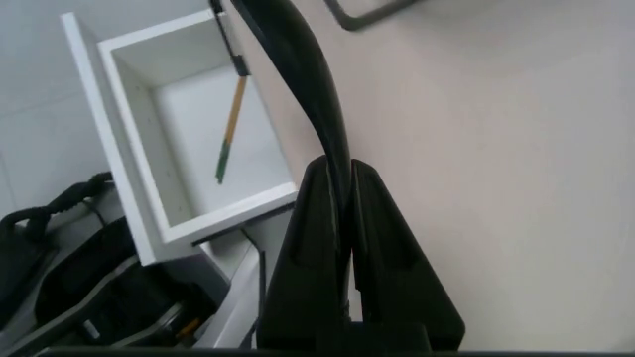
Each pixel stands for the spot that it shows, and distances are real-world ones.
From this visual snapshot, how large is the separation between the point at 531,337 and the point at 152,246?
16.64 inches

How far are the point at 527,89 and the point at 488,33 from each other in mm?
51

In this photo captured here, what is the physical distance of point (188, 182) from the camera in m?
0.604

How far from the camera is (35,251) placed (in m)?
0.675

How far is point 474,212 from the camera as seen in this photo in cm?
21.6

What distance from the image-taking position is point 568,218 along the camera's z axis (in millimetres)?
226

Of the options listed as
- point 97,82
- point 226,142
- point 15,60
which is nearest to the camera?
point 97,82

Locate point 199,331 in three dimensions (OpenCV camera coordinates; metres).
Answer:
(-0.290, 0.390, 0.799)

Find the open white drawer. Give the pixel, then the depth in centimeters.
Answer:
(126,94), 49.9 centimeters

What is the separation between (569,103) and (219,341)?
2.449 ft

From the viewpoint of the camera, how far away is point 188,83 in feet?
2.016

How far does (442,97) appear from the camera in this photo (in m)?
0.227

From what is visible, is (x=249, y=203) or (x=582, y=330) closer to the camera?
(x=582, y=330)

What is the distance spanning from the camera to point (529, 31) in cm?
24.6

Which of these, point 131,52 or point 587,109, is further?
point 131,52

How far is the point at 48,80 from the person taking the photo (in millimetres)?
1010

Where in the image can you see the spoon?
(301, 72)

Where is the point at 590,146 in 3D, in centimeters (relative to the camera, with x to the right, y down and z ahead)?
(20.3, -2.1, 23.9)

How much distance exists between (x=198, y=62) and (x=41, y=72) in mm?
788
